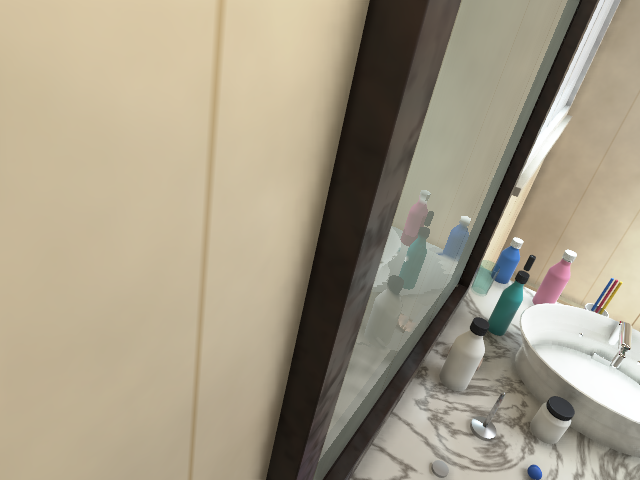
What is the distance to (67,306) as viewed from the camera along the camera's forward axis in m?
0.180

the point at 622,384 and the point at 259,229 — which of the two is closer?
the point at 259,229

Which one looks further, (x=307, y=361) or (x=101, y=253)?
(x=307, y=361)

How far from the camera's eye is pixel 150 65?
0.165m

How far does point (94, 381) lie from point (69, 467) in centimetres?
4.8

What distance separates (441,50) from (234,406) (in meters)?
0.296

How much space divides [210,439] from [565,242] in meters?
3.075

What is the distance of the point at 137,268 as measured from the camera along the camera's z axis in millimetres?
204

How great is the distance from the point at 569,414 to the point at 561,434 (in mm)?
61

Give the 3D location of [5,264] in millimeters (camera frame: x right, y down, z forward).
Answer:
(-100, 8, 151)

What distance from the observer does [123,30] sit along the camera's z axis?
151 millimetres

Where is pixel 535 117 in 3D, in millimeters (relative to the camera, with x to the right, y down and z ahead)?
(552, -314, 1215)

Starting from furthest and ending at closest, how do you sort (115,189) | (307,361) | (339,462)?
(339,462)
(307,361)
(115,189)

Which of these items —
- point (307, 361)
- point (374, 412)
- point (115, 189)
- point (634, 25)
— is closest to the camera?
point (115, 189)

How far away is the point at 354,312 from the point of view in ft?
1.345

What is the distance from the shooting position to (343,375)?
481 mm

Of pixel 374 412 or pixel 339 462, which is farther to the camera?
pixel 374 412

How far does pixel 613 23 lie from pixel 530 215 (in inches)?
44.55

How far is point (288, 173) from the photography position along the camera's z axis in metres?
0.280

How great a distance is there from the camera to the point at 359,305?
41.4cm

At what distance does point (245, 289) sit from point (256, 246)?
1.21 inches

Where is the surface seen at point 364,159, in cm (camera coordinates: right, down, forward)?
(3.0, -5.3, 31.5)

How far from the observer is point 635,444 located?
1.134 meters
